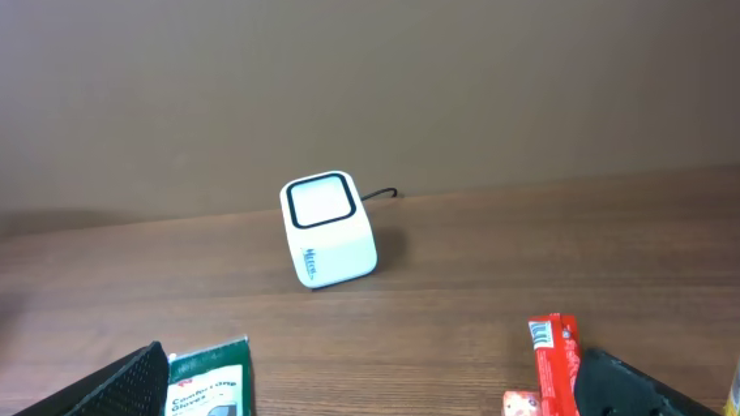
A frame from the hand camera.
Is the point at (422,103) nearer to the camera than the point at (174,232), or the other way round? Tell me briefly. The point at (422,103), by the look of it.
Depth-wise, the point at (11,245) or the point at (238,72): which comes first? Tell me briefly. The point at (238,72) sits closer.
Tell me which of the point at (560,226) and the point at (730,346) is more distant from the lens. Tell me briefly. It would be the point at (560,226).
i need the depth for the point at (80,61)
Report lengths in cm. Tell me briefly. 63.7 centimetres.
